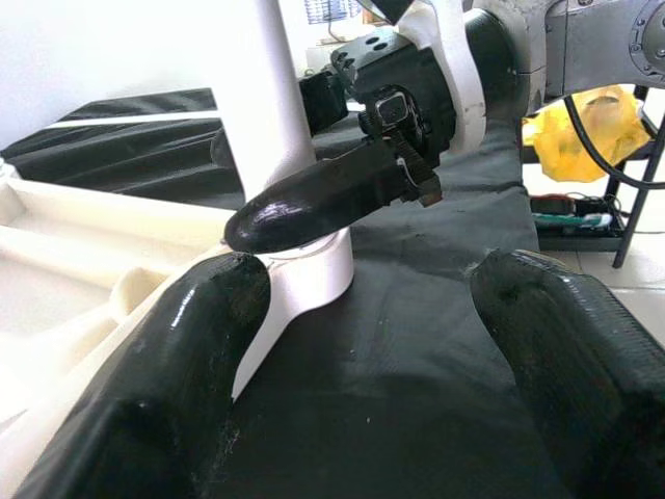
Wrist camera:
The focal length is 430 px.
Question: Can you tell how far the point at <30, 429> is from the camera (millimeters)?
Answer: 108

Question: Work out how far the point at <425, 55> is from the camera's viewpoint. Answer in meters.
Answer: 0.145

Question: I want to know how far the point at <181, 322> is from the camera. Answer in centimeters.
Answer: 6.6

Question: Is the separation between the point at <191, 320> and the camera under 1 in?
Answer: no

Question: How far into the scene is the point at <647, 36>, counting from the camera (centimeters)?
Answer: 15.2

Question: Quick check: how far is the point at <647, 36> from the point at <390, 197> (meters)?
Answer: 0.114

